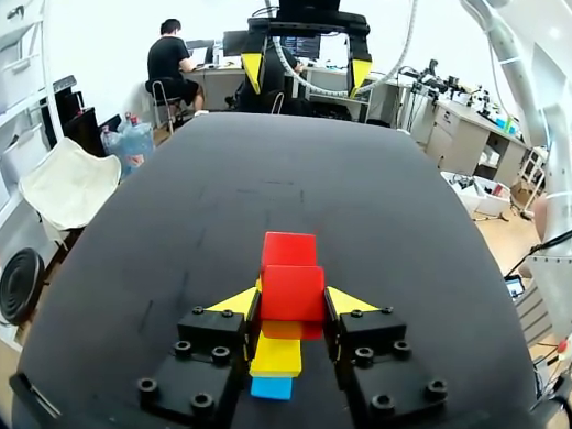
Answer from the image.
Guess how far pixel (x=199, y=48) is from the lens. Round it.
81 in
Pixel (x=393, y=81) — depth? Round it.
79 in
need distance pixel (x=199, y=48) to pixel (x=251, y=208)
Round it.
108 in
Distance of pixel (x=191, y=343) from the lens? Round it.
3 in
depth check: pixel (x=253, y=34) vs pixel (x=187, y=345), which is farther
Pixel (x=253, y=34)
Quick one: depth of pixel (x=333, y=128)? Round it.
24 in
